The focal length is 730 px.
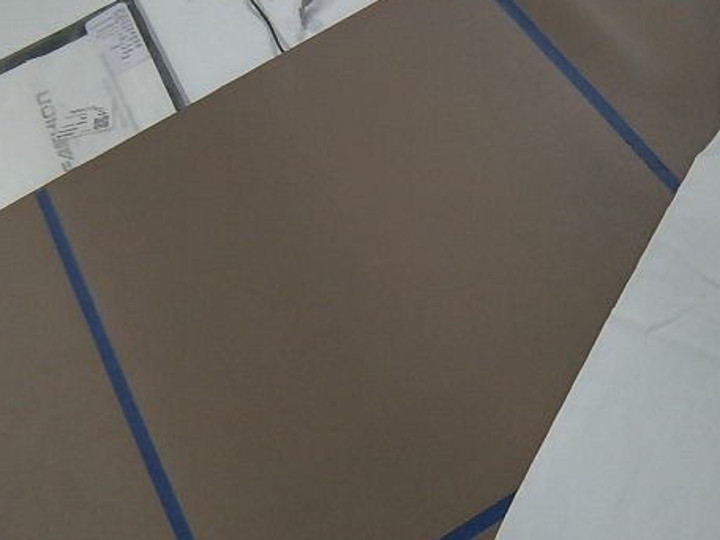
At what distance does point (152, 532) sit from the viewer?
464 millimetres

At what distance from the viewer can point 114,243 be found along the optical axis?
564 millimetres

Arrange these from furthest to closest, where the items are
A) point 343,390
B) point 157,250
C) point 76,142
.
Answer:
point 76,142 > point 157,250 > point 343,390

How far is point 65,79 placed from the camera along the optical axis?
0.78 metres

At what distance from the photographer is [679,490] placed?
0.42 metres

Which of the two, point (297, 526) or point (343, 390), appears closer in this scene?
point (297, 526)

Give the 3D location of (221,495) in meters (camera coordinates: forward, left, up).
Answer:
(0.467, 0.088, -0.144)

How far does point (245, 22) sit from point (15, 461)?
0.48 metres

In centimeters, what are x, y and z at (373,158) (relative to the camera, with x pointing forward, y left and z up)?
(55.8, -1.0, 8.4)

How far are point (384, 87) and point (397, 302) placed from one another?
0.605ft

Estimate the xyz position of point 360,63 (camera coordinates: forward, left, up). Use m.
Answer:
(0.599, -0.001, 0.166)

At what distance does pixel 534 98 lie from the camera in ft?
1.82

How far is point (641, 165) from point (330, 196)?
0.23m

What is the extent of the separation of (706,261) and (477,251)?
0.494 feet

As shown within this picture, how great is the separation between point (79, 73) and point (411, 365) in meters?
0.52

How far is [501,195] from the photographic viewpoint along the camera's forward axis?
20.69 inches

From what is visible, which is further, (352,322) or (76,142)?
(76,142)

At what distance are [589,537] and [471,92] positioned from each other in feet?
1.09

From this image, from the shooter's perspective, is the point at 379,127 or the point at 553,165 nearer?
the point at 553,165

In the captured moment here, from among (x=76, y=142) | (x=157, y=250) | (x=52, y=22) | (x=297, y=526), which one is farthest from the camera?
(x=52, y=22)

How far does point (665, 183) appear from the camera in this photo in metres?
0.51

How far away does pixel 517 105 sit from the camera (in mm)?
556

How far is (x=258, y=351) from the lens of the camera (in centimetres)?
50.6
